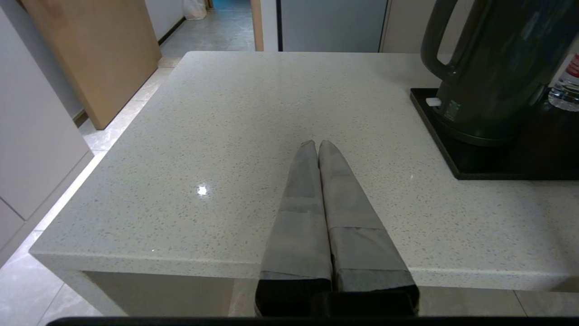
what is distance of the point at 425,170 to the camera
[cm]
approx. 42.0cm

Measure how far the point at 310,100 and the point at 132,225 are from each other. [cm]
approx. 36.3cm

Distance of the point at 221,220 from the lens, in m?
approx. 0.367m

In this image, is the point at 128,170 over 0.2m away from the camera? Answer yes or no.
yes

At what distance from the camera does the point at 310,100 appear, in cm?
approx. 55.7cm

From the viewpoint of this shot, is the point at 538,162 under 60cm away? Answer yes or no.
yes

